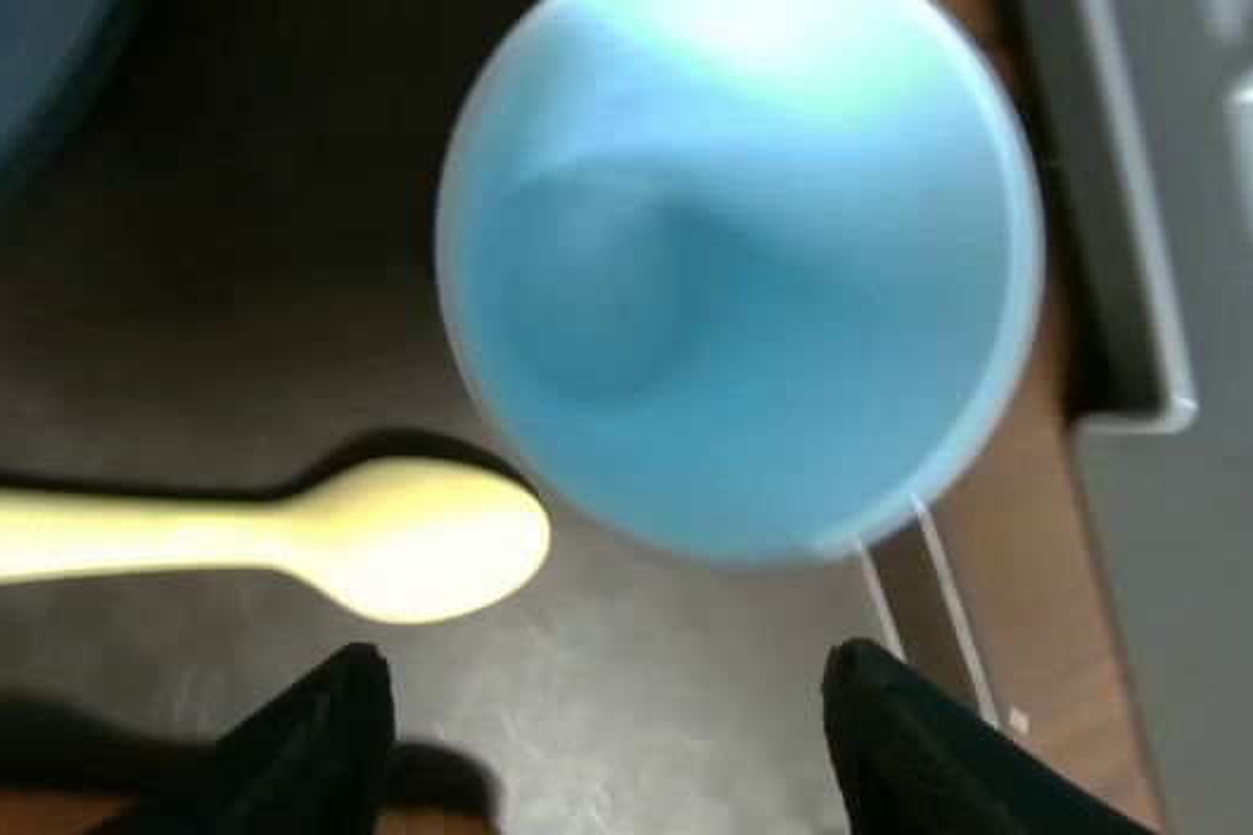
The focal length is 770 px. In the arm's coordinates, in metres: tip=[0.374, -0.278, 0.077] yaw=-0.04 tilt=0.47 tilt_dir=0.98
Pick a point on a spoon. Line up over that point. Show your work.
Spoon: at (414, 537)
Spot straight below the gripper: (507, 544)
Offset right in the image ≈ -0.020 m
Offset up in the image ≈ 0.003 m
Image right, in the arm's axes = (cos(yaw), sin(yaw)) = (cos(-0.04), sin(-0.04)) = (0.999, -0.040)
Image up, in the arm's axes = (-sin(yaw), cos(yaw)) = (0.040, 0.999)
Move = offset right × image right + offset up × image up = -0.020 × (0.999, -0.040) + 0.003 × (0.040, 0.999) = (-0.020, 0.004) m
Target = tip + move = (0.374, -0.278) + (-0.020, 0.004) = (0.354, -0.274) m
Distance to move = √((-0.020)² + 0.004²) = 0.02040 m
Lined up already (within 0.02 m)? 0.02040 ≥ 0.02, so no
